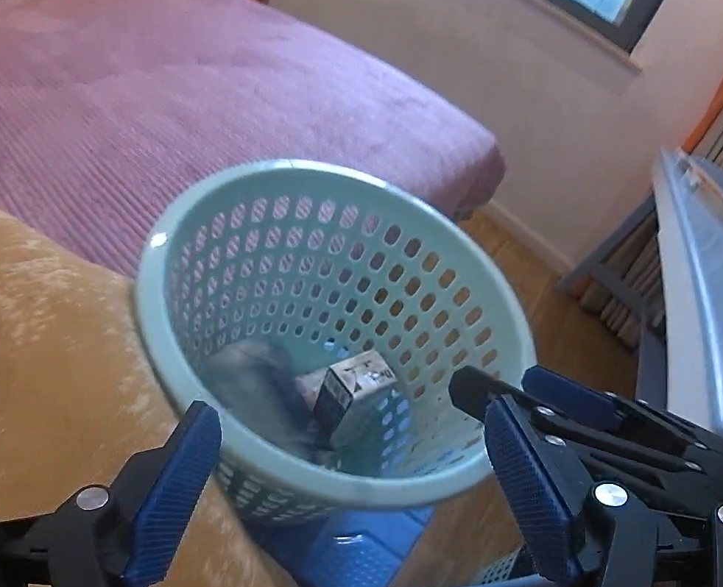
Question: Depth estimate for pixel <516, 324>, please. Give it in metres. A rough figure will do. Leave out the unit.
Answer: 0.33

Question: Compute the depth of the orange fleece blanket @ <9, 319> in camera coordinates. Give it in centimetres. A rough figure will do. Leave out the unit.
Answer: 15

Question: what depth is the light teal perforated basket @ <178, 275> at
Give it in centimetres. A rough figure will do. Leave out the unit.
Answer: 26

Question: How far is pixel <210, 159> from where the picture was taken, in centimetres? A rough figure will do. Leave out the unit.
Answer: 59

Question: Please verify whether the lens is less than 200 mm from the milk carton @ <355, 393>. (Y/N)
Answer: N

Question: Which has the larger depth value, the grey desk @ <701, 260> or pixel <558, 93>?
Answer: pixel <558, 93>

